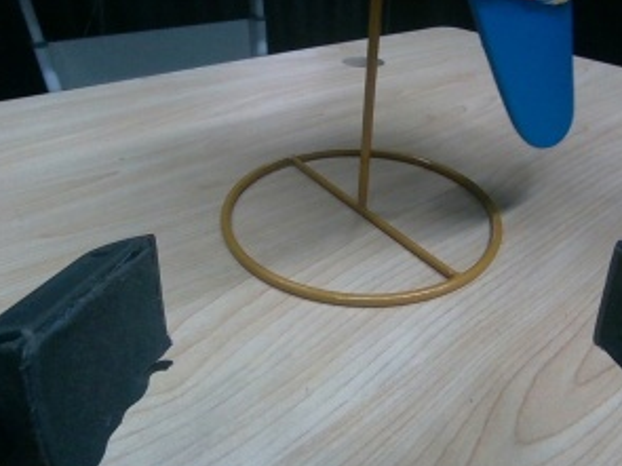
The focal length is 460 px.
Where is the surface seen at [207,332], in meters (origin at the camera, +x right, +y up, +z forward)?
(-0.043, -0.042, 0.194)

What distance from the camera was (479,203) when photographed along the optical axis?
0.28 m

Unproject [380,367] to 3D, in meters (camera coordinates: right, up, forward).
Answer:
(0.027, -0.053, 0.177)

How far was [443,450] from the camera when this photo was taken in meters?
0.15

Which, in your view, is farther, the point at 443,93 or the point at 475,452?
the point at 443,93

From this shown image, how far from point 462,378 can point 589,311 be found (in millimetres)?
76

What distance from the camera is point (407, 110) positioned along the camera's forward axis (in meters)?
0.41

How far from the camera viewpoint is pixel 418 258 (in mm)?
231

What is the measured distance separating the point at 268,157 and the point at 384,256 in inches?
5.37

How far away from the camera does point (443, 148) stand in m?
0.34

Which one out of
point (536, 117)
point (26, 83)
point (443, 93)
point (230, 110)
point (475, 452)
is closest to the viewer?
point (475, 452)

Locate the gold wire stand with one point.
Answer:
(363, 226)

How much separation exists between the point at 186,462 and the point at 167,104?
0.34m

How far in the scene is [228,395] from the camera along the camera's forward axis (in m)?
0.17

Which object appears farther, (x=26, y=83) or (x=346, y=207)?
(x=26, y=83)

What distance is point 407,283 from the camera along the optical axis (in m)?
0.21

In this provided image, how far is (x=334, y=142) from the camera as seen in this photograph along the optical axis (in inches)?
13.80

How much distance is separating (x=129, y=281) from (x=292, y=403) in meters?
0.10
